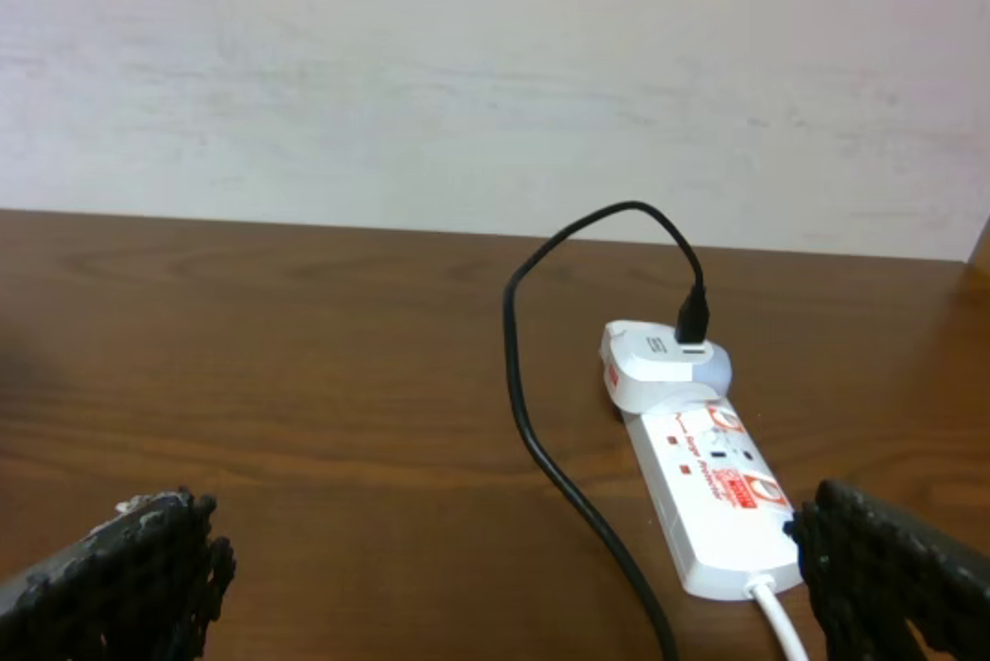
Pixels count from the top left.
Please report the left/right offset of the white adapter near (720,498) from the gripper. 0.113 meters right
What distance along the pointing axis separates the jaws from the white adapter near (720,498)? 0.163 meters
